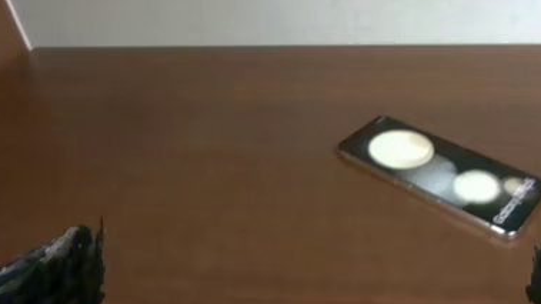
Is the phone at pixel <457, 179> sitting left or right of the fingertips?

Confirmed: right.

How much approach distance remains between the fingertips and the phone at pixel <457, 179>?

Around 235 millimeters to go.

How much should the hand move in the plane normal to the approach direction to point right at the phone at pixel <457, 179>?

The gripper should go 105 millimeters right and 151 millimeters down.

